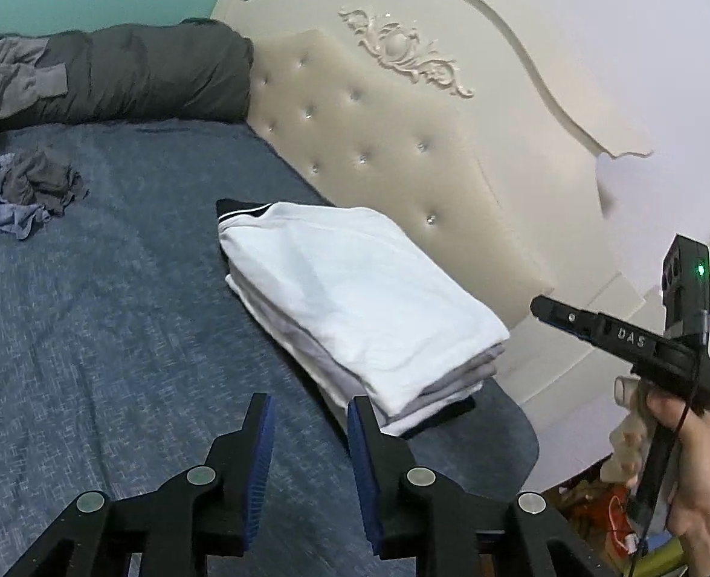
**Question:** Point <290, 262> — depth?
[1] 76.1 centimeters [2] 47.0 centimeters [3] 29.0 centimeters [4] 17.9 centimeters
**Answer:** 2

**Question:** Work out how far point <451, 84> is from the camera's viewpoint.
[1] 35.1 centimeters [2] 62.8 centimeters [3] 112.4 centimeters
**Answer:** 2

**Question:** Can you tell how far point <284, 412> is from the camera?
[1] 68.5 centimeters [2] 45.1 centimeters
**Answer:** 2

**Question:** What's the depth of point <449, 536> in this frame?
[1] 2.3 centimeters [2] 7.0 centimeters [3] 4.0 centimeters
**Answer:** 2

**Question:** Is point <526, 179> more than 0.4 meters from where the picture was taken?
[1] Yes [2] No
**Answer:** 1

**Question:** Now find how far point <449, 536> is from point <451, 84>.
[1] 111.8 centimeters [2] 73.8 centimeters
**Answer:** 2

